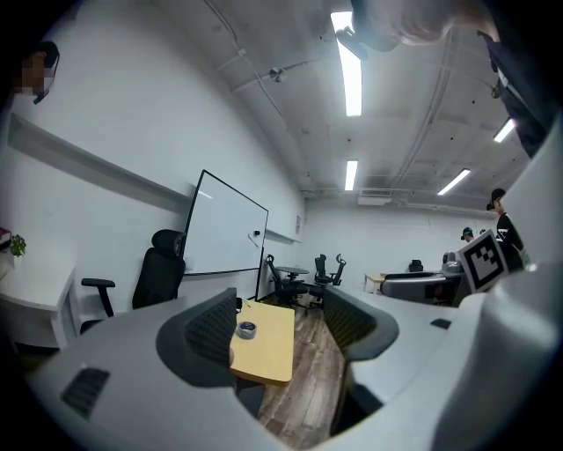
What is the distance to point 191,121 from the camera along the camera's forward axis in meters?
0.899

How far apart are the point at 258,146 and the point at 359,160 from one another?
7.657ft

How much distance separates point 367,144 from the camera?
2.167 m

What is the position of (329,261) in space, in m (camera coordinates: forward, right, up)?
(4.065, 1.524, -1.186)

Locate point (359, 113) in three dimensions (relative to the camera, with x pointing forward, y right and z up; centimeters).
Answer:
(118.2, 93.1, 134.8)

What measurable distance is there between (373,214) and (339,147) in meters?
2.637

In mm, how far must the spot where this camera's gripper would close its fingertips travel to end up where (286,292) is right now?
2361

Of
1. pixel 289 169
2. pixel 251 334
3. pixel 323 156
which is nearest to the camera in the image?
pixel 251 334

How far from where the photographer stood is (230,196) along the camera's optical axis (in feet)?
4.316

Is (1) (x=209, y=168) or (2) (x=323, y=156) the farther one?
(2) (x=323, y=156)

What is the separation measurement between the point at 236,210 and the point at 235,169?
0.566m

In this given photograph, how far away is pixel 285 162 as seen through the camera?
2.881m

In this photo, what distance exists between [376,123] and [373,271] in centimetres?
386.8

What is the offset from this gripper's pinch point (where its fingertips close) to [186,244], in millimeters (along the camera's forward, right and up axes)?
(790, -753, -102)

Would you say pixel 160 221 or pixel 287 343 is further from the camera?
pixel 160 221

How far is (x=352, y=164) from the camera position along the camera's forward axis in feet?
6.986

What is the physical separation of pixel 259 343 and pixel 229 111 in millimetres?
2166

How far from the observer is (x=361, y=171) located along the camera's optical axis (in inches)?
119.05

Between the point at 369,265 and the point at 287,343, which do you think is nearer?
the point at 287,343

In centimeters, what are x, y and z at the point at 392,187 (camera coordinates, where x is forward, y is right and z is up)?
(324.0, 333.5, 113.0)

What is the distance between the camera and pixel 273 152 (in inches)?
94.44

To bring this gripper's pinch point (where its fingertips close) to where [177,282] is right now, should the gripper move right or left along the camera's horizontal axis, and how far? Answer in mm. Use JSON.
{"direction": "left", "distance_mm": 591}

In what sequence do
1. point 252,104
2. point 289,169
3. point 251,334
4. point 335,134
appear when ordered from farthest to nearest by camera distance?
point 289,169 → point 335,134 → point 252,104 → point 251,334

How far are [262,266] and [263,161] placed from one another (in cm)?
189.6

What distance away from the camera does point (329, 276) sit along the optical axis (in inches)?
156.22

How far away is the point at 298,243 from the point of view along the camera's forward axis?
4325mm

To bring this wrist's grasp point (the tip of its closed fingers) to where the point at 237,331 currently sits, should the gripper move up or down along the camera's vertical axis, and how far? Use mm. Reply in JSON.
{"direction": "down", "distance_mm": 445}
